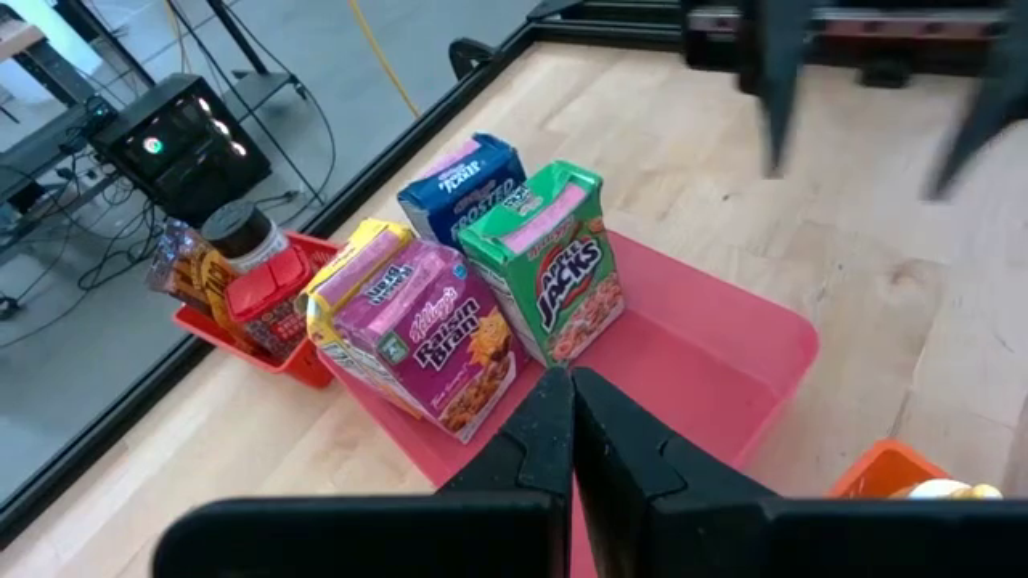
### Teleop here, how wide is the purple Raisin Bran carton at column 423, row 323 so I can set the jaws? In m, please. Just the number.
0.08

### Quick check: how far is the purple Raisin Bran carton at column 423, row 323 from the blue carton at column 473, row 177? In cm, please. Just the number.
11

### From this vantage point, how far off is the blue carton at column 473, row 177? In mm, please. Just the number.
335

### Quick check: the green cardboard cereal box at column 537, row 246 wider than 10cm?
nope

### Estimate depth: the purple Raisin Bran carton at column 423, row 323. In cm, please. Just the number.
27

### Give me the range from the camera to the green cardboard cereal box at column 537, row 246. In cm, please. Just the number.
28

